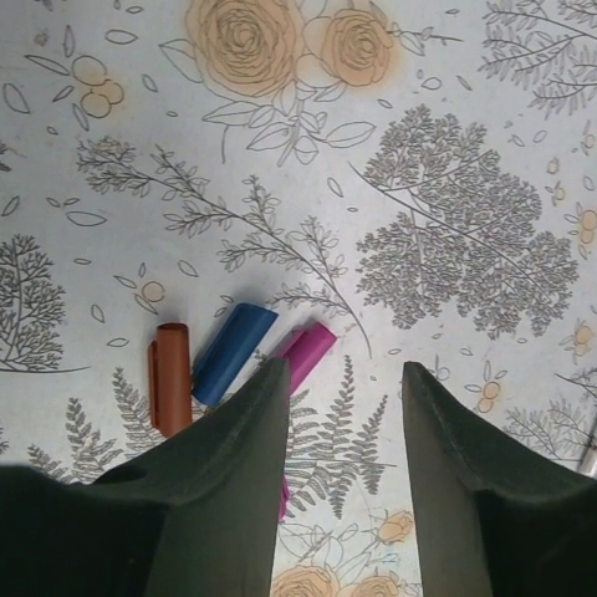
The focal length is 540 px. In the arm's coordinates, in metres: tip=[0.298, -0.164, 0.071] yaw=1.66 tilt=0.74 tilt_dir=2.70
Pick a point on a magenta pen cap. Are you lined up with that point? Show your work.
Magenta pen cap: at (309, 347)
Going straight down, the gripper lands at: (279, 314)
Offset right in the picture ≈ 0.008 m
Offset up in the picture ≈ -0.011 m
Picture right, in the arm's axes = (cos(yaw), sin(yaw)) = (cos(1.66), sin(1.66)) = (-0.089, 0.996)
Picture up, in the arm's axes = (-sin(yaw), cos(yaw)) = (-0.996, -0.089)
Move = offset right · picture right + offset up · picture up = 0.008 · (-0.089, 0.996) + (-0.011) · (-0.996, -0.089) = (0.010, 0.009) m
New position = tip + move = (0.298, -0.164) + (0.010, 0.009) = (0.308, -0.155) m
Distance to move = √(0.010² + 0.009²) = 0.013 m
Lined up (within 0.02 m)? 0.013 < 0.02, so yes
